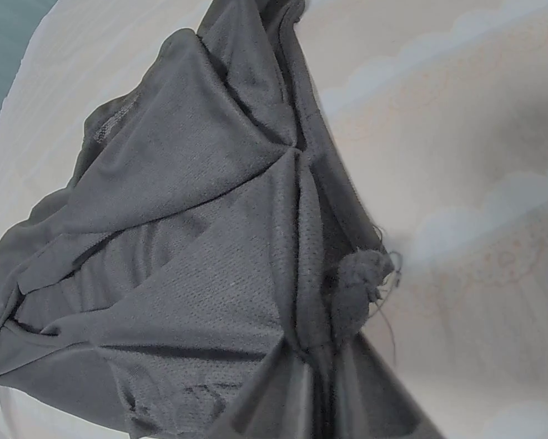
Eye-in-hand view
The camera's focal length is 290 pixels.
Which is closest to the camera between pixel (x=514, y=332) and pixel (x=94, y=96)?
Answer: Pixel (x=514, y=332)
How far back from the lens is pixel (x=140, y=50)?
Answer: About 9.5 inches
Judge whether pixel (x=446, y=115) lies more than 2 inches away from the camera. Reply YES or NO.
Answer: YES
Is pixel (x=76, y=25) nearer to the camera than pixel (x=317, y=179), or the other way round?
Answer: Pixel (x=317, y=179)
how far pixel (x=140, y=50) from pixel (x=76, y=25)
Answer: About 15.7 inches
